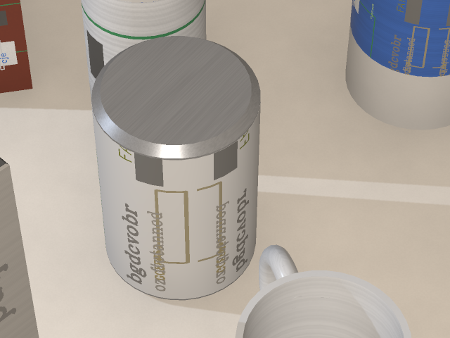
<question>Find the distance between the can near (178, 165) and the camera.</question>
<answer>0.591 m, roughly.</answer>
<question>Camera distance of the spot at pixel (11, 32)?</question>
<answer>It's 0.726 m away.</answer>
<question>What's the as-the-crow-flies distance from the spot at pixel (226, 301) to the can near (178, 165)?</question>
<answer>It's about 0.104 m.</answer>
